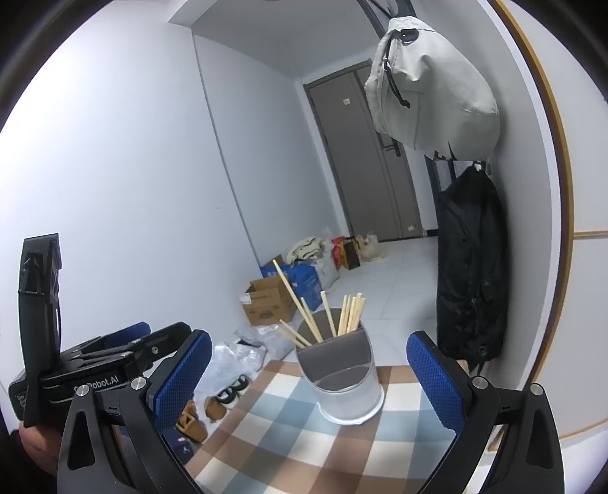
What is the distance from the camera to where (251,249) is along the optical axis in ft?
4.982

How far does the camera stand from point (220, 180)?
1.325 m

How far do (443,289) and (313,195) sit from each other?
6.713 ft

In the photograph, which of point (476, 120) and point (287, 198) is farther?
point (287, 198)

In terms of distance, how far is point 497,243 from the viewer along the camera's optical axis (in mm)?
319

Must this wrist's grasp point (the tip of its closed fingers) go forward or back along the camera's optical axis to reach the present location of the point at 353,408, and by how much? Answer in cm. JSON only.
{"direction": "forward", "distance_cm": 17.2}

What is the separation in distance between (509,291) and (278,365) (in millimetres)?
548

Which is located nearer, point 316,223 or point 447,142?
point 447,142

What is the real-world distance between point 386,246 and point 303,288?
4.208 ft

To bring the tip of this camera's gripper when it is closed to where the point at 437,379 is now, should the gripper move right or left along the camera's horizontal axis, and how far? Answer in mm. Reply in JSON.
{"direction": "right", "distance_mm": 51}

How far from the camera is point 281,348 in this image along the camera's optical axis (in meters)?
1.174

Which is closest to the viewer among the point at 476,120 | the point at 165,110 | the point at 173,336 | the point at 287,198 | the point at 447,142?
the point at 173,336

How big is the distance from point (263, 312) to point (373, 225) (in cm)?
180.6

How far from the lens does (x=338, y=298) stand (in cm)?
167.2

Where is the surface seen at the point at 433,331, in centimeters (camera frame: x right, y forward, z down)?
(61.7, 102.4, 34.0)

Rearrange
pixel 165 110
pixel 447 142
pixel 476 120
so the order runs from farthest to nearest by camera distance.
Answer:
pixel 165 110 → pixel 447 142 → pixel 476 120

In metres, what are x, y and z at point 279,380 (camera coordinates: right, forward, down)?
(-0.070, 0.473, 0.262)

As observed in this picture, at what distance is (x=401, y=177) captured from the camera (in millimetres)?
2208

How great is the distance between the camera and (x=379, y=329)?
1.196 m

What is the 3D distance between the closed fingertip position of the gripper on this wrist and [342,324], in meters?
0.245

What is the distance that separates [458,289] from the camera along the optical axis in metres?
0.375

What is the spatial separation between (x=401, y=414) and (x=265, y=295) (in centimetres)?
103.8

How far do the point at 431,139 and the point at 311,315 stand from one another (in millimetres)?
354

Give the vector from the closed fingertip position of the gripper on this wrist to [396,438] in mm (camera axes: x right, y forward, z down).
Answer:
(129, 135, 230)

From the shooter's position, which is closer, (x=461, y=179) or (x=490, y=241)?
(x=490, y=241)

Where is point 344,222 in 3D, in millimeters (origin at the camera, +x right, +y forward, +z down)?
(409, 2732, -483)

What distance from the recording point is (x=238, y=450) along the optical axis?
0.303 m
